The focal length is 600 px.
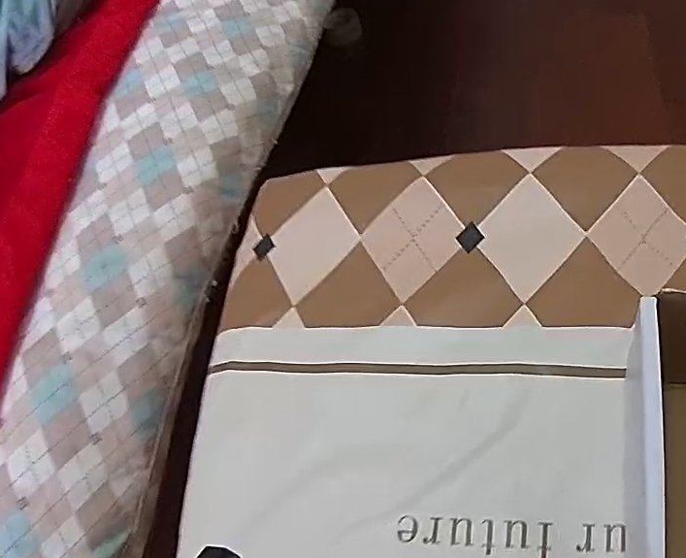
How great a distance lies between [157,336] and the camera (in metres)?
0.375

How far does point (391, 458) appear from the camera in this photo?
0.256 meters

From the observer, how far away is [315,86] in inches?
47.56

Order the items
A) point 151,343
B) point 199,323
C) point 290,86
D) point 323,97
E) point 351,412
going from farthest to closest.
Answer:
point 323,97
point 290,86
point 199,323
point 151,343
point 351,412

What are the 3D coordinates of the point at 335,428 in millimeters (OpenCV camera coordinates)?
(-5, 69, 274)

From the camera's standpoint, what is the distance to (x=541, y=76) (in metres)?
1.030

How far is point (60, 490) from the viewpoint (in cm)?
30.6

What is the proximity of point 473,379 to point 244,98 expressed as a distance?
1.075 ft

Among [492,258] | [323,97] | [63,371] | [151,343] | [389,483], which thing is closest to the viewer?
[389,483]

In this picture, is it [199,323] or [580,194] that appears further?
[199,323]

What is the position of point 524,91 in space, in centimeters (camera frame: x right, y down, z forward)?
(31.1, -35.0, 101.5)

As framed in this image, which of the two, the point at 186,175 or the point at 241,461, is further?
the point at 186,175

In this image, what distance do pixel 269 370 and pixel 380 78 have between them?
97.1cm

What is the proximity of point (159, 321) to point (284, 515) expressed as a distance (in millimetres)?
172

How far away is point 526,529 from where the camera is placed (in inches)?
8.60

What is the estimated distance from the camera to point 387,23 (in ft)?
4.186

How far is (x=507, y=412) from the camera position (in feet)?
0.819

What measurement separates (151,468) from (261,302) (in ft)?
0.427

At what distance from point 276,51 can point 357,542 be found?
1.440ft

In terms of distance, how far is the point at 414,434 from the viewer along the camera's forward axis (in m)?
0.259

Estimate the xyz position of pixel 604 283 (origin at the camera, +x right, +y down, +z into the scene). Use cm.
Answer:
(12.5, 0.0, 26.8)

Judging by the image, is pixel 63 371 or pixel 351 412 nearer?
pixel 351 412

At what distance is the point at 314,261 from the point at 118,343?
0.137 m
